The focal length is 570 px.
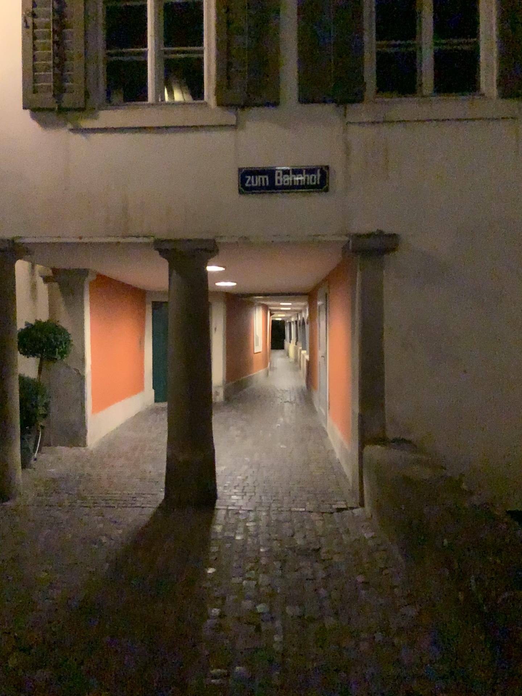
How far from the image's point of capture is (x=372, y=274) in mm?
4758

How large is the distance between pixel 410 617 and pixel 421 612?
113 millimetres

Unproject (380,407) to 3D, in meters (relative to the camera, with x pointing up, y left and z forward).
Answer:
(-0.56, -1.01, 4.80)

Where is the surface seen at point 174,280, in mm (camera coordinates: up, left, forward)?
(517, 735, 4922)

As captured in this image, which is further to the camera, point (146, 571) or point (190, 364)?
point (190, 364)

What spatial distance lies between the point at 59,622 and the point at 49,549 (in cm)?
100

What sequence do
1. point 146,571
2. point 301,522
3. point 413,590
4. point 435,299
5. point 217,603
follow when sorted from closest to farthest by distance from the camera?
point 413,590 < point 217,603 < point 146,571 < point 301,522 < point 435,299

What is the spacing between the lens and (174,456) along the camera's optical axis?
4.91 metres

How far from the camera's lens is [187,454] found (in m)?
4.86

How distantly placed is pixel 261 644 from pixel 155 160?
147 inches

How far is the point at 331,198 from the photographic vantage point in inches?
187

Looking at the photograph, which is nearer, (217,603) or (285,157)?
(217,603)

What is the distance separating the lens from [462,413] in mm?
4711

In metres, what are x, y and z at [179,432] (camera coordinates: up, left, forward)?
(-0.78, 0.68, 4.89)

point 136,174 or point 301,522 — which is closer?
point 301,522

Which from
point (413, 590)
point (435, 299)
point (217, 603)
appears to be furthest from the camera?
point (435, 299)

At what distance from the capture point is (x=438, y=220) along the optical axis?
4.75 meters

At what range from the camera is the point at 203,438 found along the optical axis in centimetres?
489

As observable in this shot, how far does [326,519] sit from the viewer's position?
14.6 feet

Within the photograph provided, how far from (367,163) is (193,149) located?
1.45m

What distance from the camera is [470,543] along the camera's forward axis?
8.73 ft

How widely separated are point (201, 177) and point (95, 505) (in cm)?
284

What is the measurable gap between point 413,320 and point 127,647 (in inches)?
127
